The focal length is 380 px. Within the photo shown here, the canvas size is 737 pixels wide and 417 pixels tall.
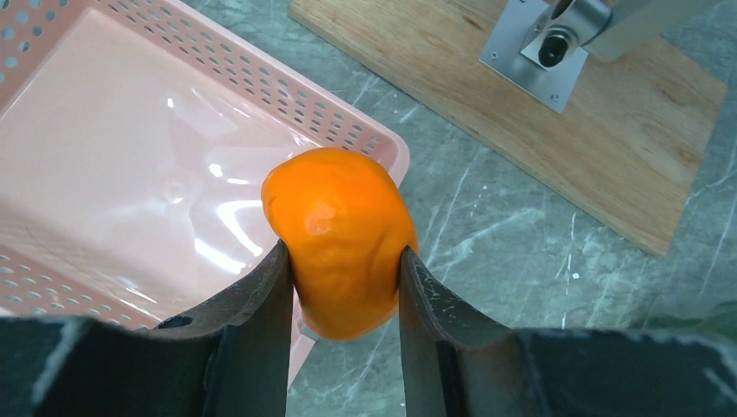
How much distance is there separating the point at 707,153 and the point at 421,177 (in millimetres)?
345

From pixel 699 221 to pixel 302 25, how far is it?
466 mm

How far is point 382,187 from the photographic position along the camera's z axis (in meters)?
0.142

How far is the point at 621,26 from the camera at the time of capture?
0.294m

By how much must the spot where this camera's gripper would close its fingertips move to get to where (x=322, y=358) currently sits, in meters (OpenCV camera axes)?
(-0.032, 0.105, 0.162)

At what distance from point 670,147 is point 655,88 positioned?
0.066m

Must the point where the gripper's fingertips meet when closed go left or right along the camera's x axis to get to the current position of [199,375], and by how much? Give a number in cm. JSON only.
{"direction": "left", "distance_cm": 1.8}

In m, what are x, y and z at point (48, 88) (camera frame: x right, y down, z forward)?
(-0.249, -0.096, 0.290)

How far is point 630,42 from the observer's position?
0.991 feet

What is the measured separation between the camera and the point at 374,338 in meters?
0.321

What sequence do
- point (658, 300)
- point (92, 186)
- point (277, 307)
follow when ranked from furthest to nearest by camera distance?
1. point (658, 300)
2. point (92, 186)
3. point (277, 307)

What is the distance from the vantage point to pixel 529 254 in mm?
361

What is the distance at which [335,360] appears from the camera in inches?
12.33

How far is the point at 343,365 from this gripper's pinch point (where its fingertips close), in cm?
20.0

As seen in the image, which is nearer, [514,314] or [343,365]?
[343,365]

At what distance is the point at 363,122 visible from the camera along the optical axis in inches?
10.03

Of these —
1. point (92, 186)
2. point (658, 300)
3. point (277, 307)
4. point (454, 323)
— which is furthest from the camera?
point (658, 300)

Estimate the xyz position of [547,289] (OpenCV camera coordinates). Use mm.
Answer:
(174, 76, 361)

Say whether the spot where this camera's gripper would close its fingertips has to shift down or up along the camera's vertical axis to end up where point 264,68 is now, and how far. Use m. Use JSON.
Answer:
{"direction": "up", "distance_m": 0.114}

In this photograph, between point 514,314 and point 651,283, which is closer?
point 514,314

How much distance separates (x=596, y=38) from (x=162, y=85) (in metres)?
0.367

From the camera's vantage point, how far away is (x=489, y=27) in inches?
14.38

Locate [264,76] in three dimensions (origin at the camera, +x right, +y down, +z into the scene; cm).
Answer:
(-7.3, -9.5, 26.5)

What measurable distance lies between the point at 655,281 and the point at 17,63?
1.958 ft

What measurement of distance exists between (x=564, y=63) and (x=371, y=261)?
0.354 metres

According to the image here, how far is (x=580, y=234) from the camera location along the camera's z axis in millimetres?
375

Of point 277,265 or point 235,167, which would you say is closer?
point 277,265
